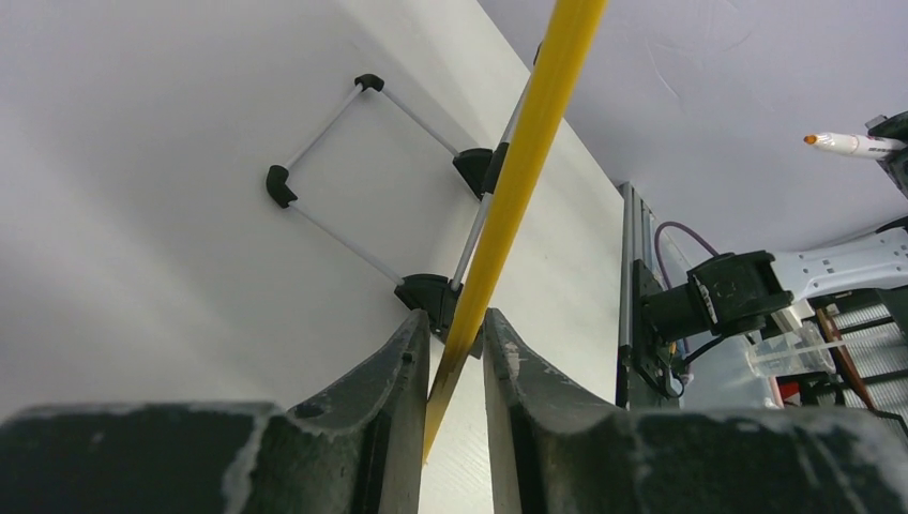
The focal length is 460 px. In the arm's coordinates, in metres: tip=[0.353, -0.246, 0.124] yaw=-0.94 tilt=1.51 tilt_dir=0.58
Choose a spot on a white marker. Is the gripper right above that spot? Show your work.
White marker: pixel (852, 145)
Spot straight below the gripper: (289, 404)
Offset right in the image ~ 0.138 m
Offset up in the image ~ 0.089 m
Image right, in the arm's axes = (cos(yaw), sin(yaw)) = (cos(-0.94), sin(-0.94)) = (0.590, -0.808)
Image up, in the arm's axes = (-sin(yaw), cos(yaw)) = (0.808, 0.590)
Move = offset right * image right + offset up * image up = 0.138 * (0.590, -0.808) + 0.089 * (0.808, 0.590) = (0.153, -0.059) m
Target = tip + move = (0.353, -0.246) + (0.153, -0.059) = (0.506, -0.305) m
Distance to move = sqrt(0.153**2 + (-0.059)**2) = 0.164 m
Lined up (within 0.02 m)? 0.164 >= 0.02, so no
